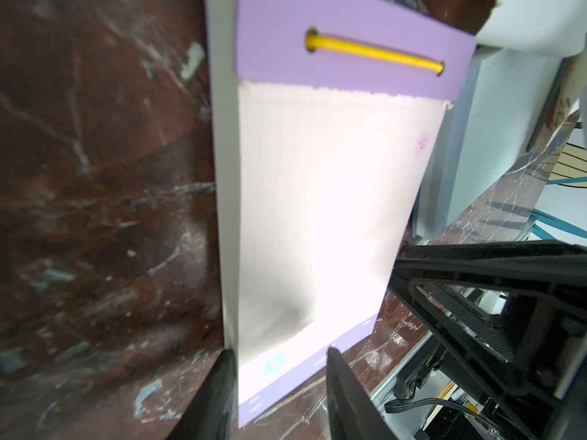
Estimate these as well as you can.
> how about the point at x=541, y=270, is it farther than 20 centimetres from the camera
nope
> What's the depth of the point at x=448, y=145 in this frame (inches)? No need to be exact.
Estimated at 5 inches.
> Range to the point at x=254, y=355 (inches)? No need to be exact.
Around 4 inches.
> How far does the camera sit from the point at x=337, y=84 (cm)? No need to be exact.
Around 6 centimetres.
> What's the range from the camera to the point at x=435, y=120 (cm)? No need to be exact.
It's 10 centimetres away.
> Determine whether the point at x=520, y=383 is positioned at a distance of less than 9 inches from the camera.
yep
